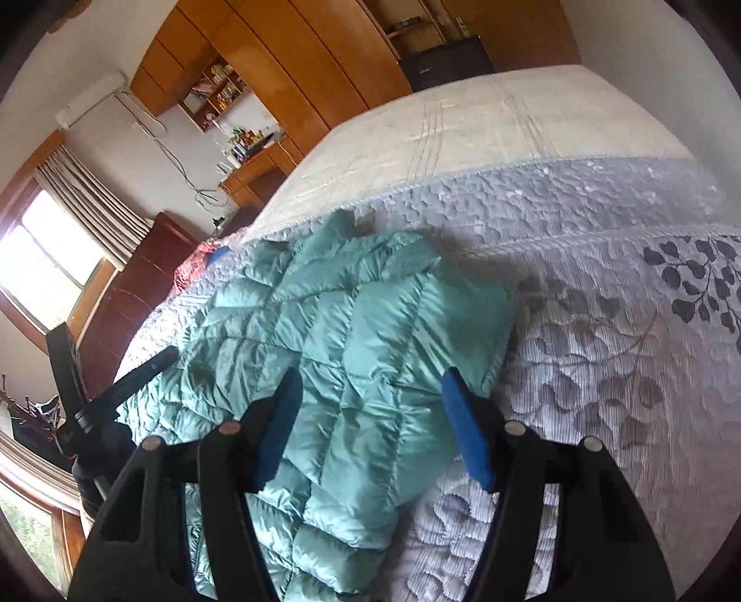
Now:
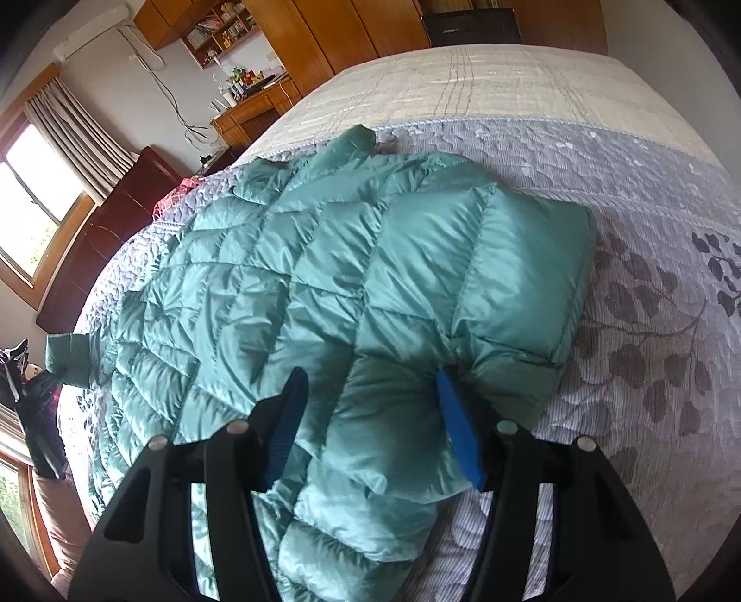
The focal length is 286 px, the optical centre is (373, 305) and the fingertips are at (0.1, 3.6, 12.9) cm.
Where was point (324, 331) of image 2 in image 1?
[322, 394]
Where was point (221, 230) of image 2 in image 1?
[240, 309]
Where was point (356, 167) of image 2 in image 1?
[337, 252]
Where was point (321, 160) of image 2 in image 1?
[311, 246]
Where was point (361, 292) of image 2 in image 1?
[343, 363]
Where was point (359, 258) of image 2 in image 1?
[339, 336]
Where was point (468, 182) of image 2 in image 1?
[419, 259]
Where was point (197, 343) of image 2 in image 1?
[234, 404]
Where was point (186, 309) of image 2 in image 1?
[222, 376]
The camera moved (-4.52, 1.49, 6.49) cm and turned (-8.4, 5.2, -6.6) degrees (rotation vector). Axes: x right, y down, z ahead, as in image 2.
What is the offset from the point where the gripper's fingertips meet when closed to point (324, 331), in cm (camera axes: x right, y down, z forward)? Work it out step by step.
Same point in image 1: (322, 394)
Lens distortion: too large to triangulate
Depth ≈ 15.2 cm
Right of the camera = (x - centre x) × depth / focal length = (324 - 373) × 15.2 / 286 = -2.6 cm
Down from the camera = (y - centre y) × depth / focal length = (331 - 305) × 15.2 / 286 = 1.4 cm
Offset = (right, down, depth) - fingertips = (-2.6, 1.4, 15.2) - (0.1, 3.6, 12.9) = (-2.7, -2.2, 2.3) cm
Is that point where the fingertips would close? no
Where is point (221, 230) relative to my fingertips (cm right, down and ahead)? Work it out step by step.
Same point in image 1: (240, 309)
Lens distortion: too large to triangulate
Depth ≈ 28.8 cm
Right of the camera ≈ -17.5 cm
Down from the camera ≈ -8.7 cm
Offset = (right, down, depth) - fingertips = (-17.5, -8.7, 28.8) - (0.1, 3.6, 12.9) = (-17.6, -12.3, 15.9) cm
Is that point where the fingertips would close? no
